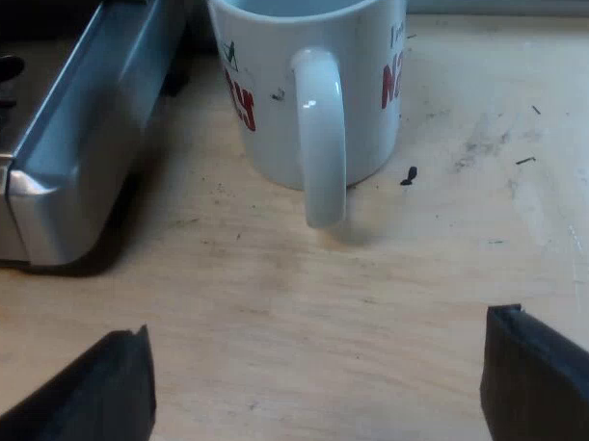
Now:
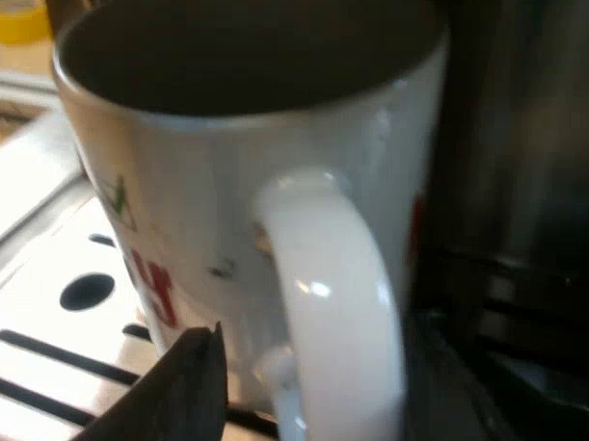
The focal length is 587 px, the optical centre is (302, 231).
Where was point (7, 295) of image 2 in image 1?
out of view
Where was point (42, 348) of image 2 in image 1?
out of view
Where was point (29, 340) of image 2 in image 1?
out of view
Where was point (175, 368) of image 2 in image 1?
on the gripper
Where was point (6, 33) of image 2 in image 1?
out of view
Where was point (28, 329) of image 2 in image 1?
out of view
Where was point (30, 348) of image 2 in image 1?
out of view
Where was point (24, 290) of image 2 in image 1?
out of view
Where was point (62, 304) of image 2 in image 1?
out of view
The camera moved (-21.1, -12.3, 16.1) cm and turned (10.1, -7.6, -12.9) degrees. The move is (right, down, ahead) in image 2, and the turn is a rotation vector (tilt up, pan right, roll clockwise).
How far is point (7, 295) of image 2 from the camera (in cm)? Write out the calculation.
Same point in image 1: out of view, so can't triangulate
Depth by eye ≈ 20.9 cm
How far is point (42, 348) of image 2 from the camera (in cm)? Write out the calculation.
Same point in image 1: out of view, so can't triangulate
Depth by eye ≈ 19.3 cm
